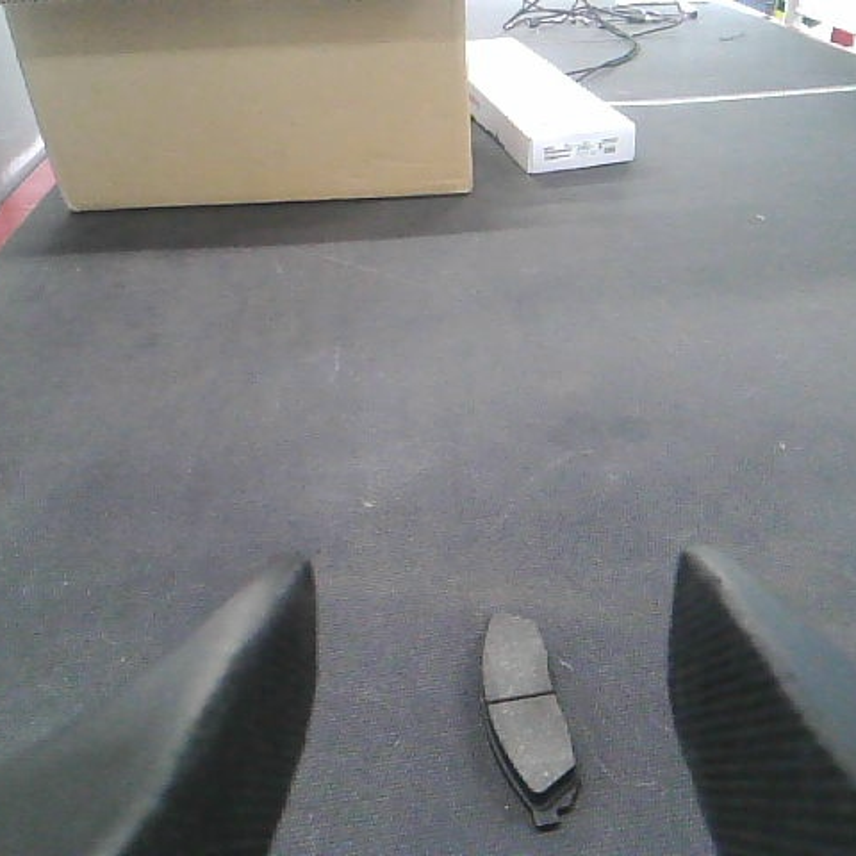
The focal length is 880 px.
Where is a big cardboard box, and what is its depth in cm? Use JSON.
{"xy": [172, 102], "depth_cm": 92.4}
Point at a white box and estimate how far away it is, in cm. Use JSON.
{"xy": [551, 123], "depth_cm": 108.3}
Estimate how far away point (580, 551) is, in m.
0.505
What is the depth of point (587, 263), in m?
0.844
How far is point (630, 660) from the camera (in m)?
0.440
